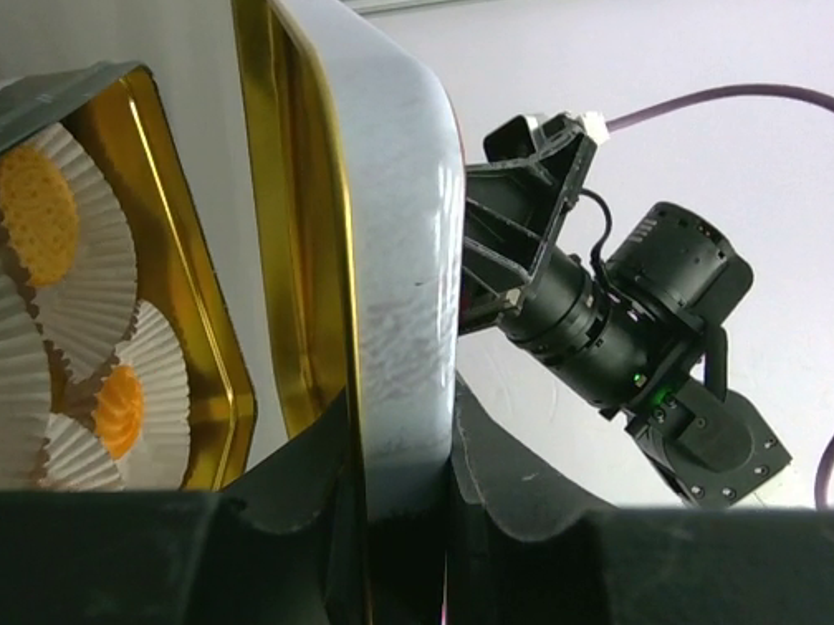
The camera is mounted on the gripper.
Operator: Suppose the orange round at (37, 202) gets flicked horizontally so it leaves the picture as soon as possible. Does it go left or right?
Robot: left
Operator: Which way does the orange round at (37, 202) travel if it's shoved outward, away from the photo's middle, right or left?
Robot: left
